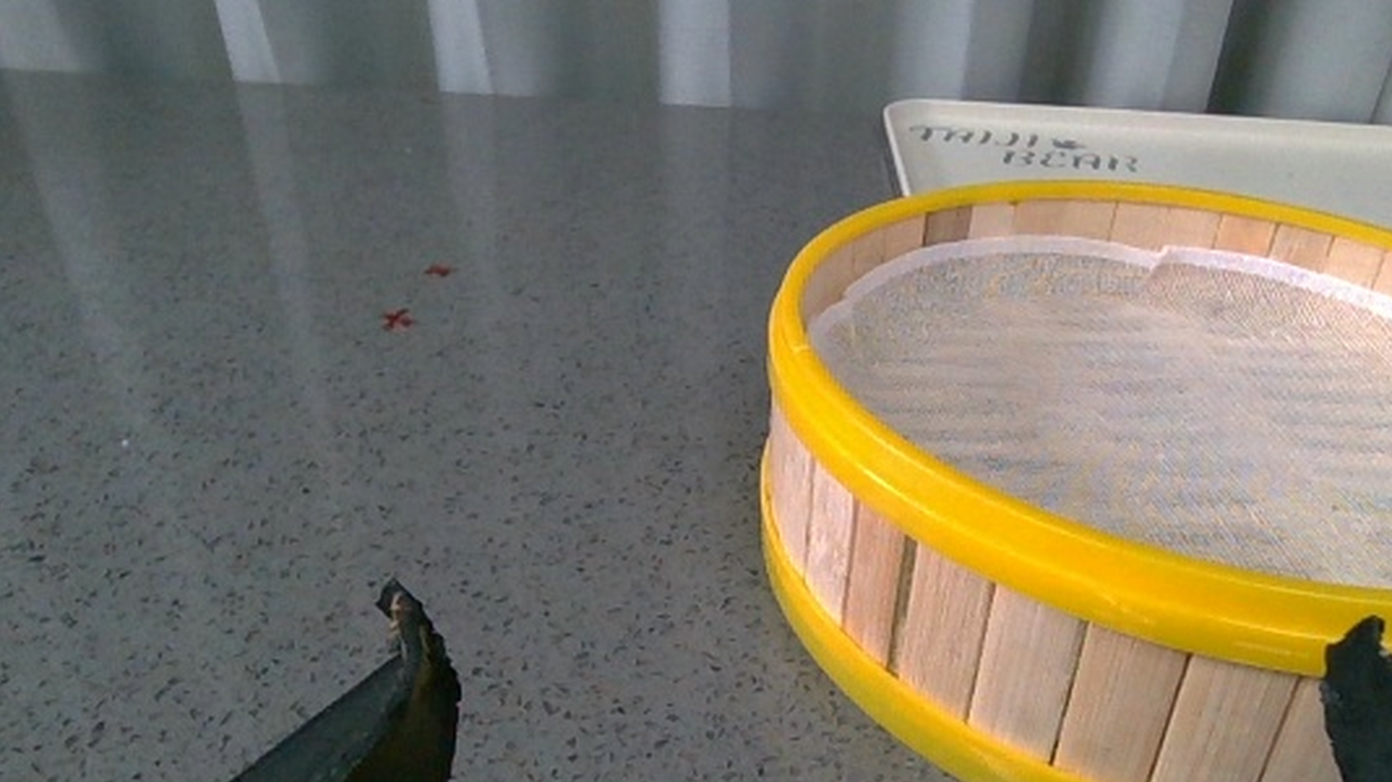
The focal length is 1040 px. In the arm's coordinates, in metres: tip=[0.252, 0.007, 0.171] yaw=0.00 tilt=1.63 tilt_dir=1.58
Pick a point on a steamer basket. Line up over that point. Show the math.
Steamer basket: at (1106, 681)
Spot straight below the gripper: below the image
Error right in the image ≈ 0.051 m
Error up in the image ≈ 0.069 m
Image right, in the arm's axes = (cos(yaw), sin(yaw)) = (cos(0.00), sin(0.00)) = (1.000, 0.000)
Image up, in the arm's axes = (-sin(yaw), cos(yaw)) = (0.000, 1.000)
Move = error right × image right + error up × image up = 0.051 × (1.000, 0.000) + 0.069 × (0.000, 1.000) = (0.051, 0.069) m
Target = tip + move = (0.252, 0.007) + (0.051, 0.069) = (0.303, 0.076) m
Length of the move = √(0.051² + 0.069²) = 0.086 m
Lined up already (within 0.02 m)? 0.086 ≥ 0.02, so no
